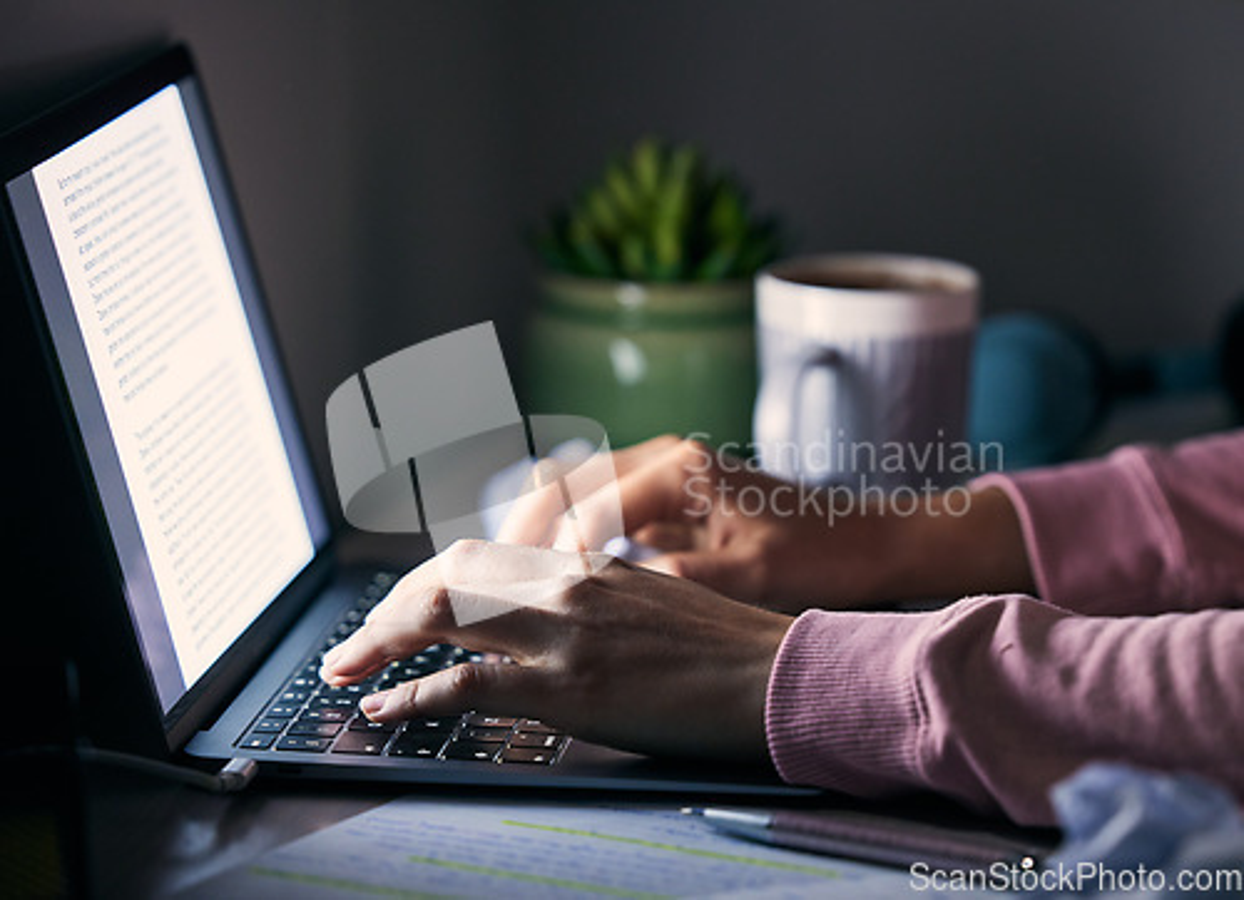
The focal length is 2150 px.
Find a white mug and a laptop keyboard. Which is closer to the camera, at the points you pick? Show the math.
White mug: pixel (864, 369), depth ≈ 96.0 cm
Laptop keyboard: pixel (416, 737), depth ≈ 75.0 cm
Comparison: 75.0 < 96.0
Closer to the camera: laptop keyboard
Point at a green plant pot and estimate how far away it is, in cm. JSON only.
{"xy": [645, 356], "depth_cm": 103.2}
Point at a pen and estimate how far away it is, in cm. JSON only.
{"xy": [872, 839], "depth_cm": 69.4}
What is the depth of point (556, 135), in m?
1.268
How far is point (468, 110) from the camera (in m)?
1.194
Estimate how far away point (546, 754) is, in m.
0.741
